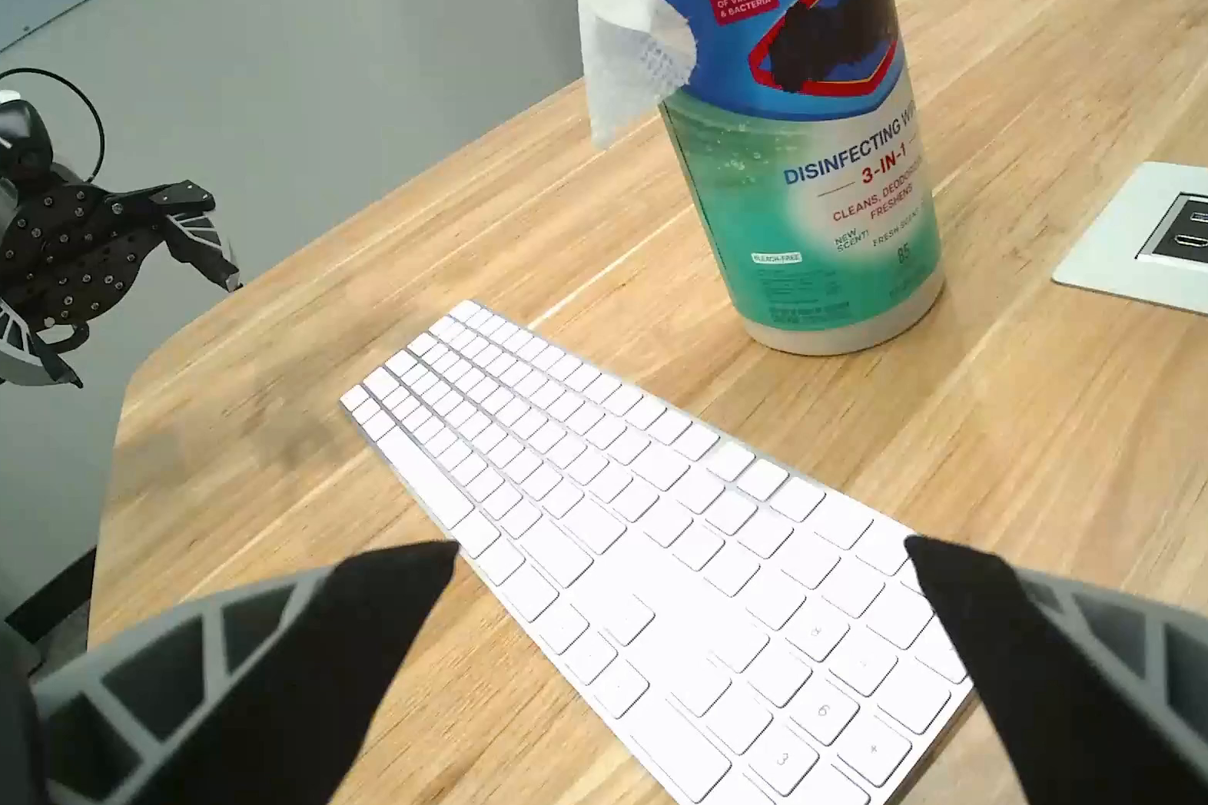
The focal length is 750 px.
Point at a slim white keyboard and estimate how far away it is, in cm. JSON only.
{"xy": [740, 618], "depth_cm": 25.0}
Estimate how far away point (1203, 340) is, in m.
0.280
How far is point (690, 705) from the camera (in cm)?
23.3
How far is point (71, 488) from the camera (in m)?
1.722
